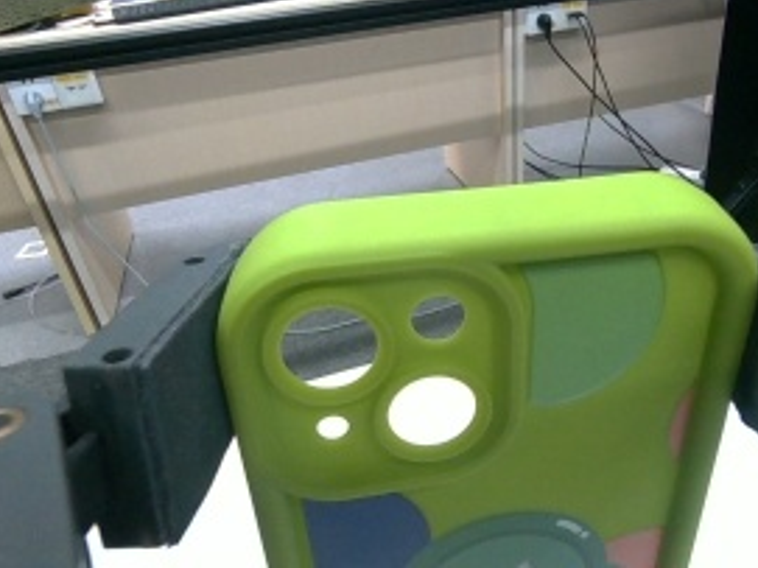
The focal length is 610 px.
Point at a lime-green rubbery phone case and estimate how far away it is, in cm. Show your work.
Location: (538, 468)
Endpoints: (222, 370), (734, 370)
Size in pixels = 734 − 222 = 512 px
Physical size ≈ 7.4 cm
Depth = focal length × physical size ÷ size in pixels = 610 × 7.4 ÷ 512 = 8.8 cm
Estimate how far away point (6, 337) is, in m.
1.615
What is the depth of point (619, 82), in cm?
172.1
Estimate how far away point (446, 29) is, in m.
1.523
